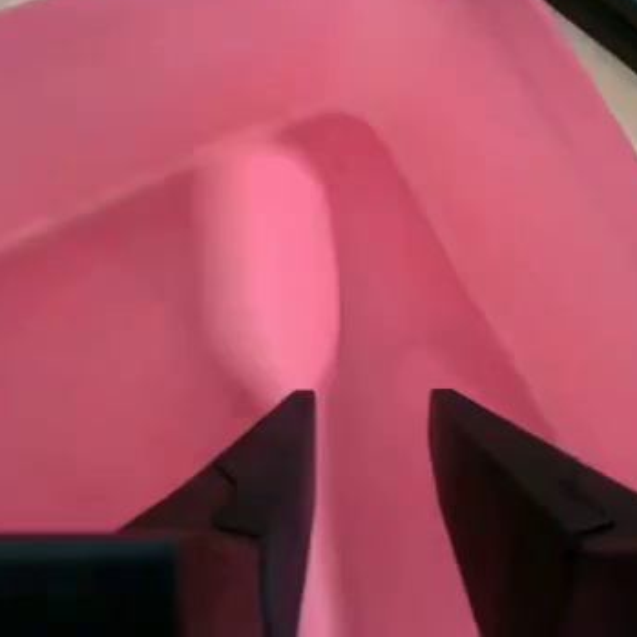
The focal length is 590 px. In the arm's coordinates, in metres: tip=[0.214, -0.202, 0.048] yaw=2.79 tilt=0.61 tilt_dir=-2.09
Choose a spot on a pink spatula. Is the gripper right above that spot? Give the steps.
Pink spatula: pixel (265, 254)
Where the gripper would land: (333, 426)
Offset right in the picture ≈ -0.019 m
Offset up in the picture ≈ 0.045 m
Picture right, in the arm's axes = (cos(yaw), sin(yaw)) = (cos(2.79), sin(2.79)) = (-0.939, 0.344)
Picture up, in the arm's axes = (-sin(yaw), cos(yaw)) = (-0.344, -0.939)
Move = offset right × picture right + offset up × picture up = -0.019 × (-0.939, 0.344) + 0.045 × (-0.344, -0.939) = (0.002, -0.049) m
Target = tip + move = (0.214, -0.202) + (0.002, -0.049) = (0.216, -0.251) m
Length of the move = √(0.002² + (-0.049)²) = 0.049 m
Lined up (within 0.02 m)? 0.049 ≥ 0.02, so no
